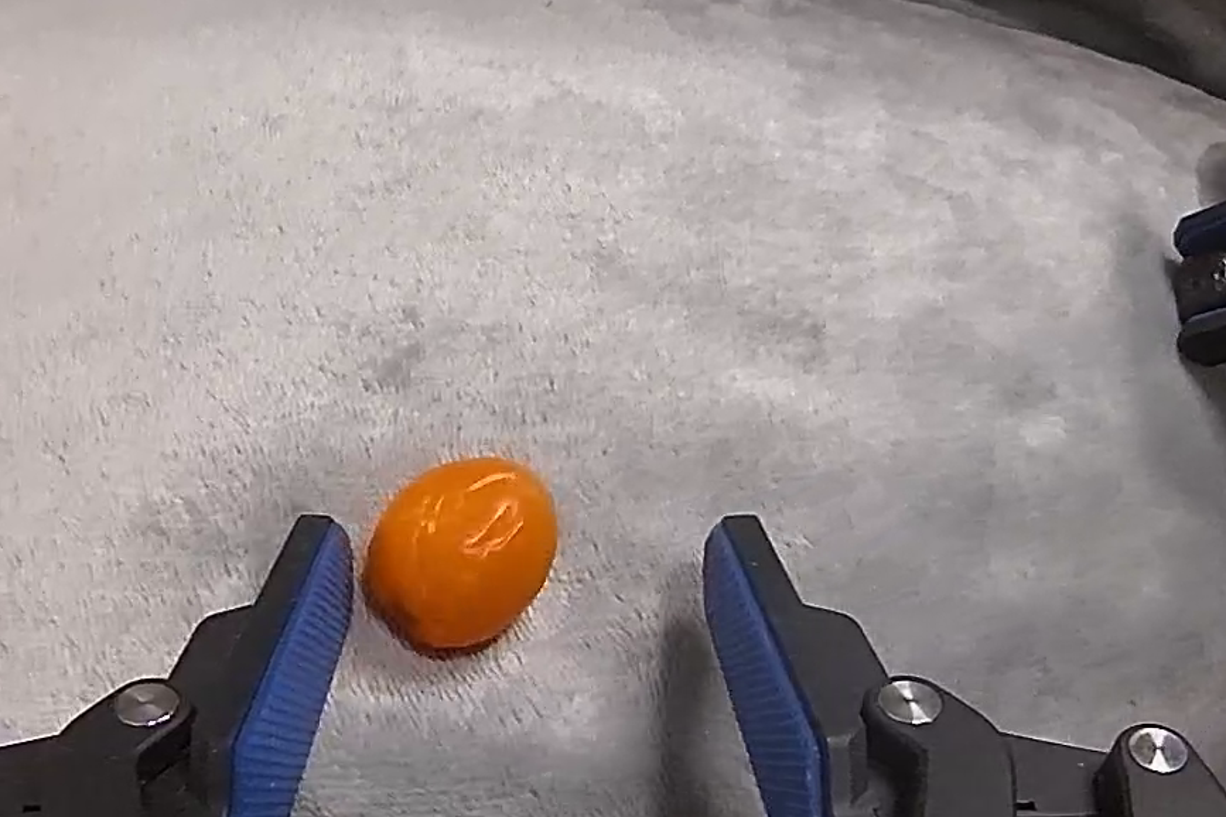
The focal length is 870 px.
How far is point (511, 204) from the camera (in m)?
0.171
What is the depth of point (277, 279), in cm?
15.0
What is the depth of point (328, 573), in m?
0.109
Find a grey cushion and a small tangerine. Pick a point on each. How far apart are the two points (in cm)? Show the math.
Grey cushion: at (546, 167), depth: about 17.8 cm
Small tangerine: at (463, 551), depth: about 11.1 cm
Difference across the image: about 6.3 cm
Depth difference = 17.8 - 11.1 = 6.7 cm
Straight-line distance = sqrt(difference across the image^2 + depth difference^2) = sqrt(6.3^2 + 6.7^2) = 9.2 cm
